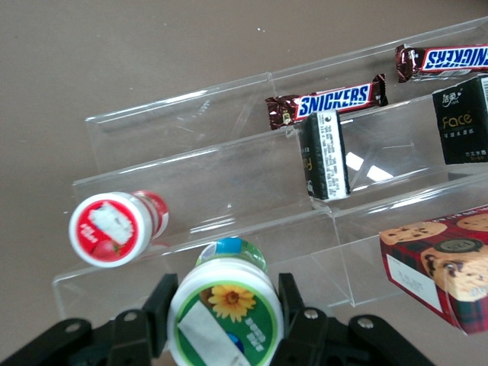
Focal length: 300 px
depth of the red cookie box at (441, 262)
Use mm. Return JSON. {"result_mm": 162}
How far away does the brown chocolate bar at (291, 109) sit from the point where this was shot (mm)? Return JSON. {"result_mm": 340}
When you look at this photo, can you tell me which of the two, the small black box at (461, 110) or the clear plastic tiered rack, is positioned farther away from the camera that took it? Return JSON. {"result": "clear plastic tiered rack"}
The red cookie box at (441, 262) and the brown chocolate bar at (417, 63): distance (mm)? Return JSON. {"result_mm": 269}
